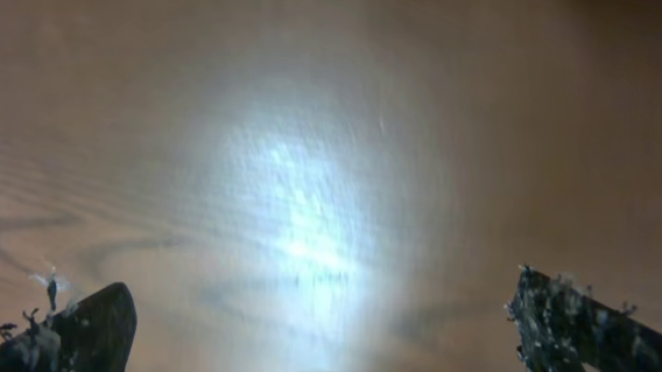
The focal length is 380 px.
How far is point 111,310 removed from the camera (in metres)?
0.083

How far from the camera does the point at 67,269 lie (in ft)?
0.939

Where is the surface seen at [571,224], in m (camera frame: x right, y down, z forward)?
(0.128, 0.020, 0.207)

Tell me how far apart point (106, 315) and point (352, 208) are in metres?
0.156

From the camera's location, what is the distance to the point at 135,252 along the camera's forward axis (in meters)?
0.266

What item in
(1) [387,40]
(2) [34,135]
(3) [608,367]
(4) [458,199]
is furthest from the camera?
(2) [34,135]

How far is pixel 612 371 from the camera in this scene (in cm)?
6.7

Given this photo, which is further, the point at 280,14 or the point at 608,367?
the point at 280,14

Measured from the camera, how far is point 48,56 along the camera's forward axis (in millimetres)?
213

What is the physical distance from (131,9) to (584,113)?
9.24 inches

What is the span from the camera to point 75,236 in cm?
27.0

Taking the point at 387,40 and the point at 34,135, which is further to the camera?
the point at 34,135

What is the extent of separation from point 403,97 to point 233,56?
9.1 cm

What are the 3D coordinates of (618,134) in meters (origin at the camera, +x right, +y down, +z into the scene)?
(0.137, -0.025, 0.185)

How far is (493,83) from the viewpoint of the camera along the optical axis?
18.4 centimetres

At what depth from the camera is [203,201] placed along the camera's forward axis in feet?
0.782

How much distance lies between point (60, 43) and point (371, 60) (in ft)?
0.587

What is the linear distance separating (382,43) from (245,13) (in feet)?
0.231

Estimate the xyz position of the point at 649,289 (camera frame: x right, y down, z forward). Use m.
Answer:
(0.175, 0.057, 0.215)

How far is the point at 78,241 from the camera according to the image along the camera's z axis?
27.2 cm

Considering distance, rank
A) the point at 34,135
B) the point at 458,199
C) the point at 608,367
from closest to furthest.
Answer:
the point at 608,367, the point at 458,199, the point at 34,135

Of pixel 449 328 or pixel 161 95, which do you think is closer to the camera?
pixel 161 95

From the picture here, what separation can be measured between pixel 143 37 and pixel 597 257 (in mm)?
275
